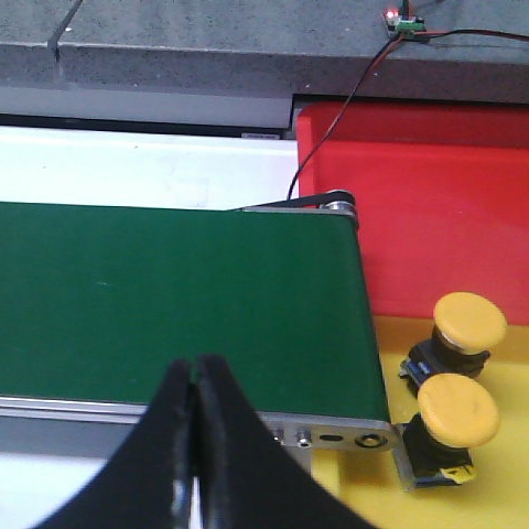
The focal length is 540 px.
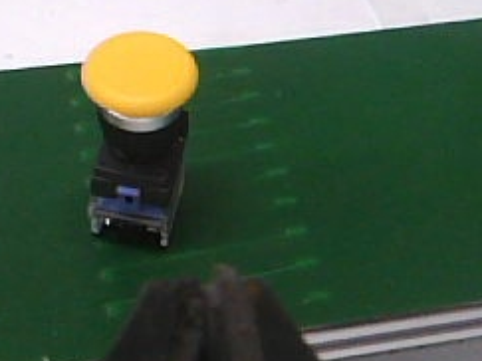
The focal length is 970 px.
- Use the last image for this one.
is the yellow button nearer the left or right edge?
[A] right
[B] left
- B
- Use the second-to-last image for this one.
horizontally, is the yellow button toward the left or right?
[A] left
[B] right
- B
